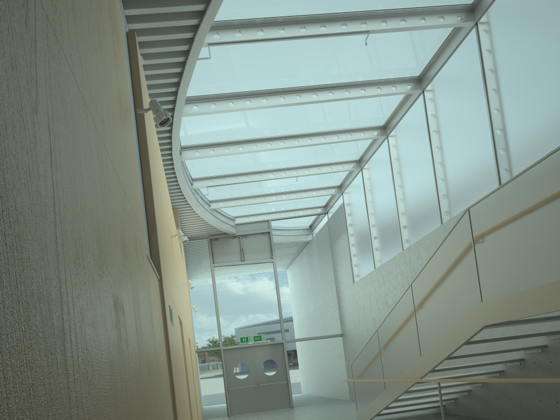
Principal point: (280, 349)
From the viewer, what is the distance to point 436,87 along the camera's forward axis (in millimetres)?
8075

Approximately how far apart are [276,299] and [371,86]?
24.2 ft

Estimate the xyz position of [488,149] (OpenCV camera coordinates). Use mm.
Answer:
(3095, -2968, 6892)

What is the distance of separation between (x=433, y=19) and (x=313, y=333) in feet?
30.5

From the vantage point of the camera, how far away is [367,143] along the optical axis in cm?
1091

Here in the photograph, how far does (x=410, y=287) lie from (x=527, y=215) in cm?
240

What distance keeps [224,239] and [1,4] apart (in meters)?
14.3

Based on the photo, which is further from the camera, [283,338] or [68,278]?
[283,338]

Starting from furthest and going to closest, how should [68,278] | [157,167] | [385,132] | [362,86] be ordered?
[385,132] → [362,86] → [157,167] → [68,278]

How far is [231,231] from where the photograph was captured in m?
14.4

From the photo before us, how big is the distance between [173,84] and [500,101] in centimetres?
461

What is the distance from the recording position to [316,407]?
1401cm

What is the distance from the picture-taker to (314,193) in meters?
13.8

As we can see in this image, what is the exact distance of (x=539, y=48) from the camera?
5730 mm

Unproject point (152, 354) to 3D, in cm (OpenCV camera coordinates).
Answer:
(-66, 3, 242)

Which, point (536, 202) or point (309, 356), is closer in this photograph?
point (536, 202)

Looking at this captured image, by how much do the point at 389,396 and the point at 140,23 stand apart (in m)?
6.03

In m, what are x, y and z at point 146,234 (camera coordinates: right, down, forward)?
(-1.02, -0.87, 3.56)

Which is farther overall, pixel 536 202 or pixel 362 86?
pixel 362 86

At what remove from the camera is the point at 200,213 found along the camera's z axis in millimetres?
12107

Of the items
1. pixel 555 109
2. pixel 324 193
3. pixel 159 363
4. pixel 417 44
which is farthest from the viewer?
pixel 324 193

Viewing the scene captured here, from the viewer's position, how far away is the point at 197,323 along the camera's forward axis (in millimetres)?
14372

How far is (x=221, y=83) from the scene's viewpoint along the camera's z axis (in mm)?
7510
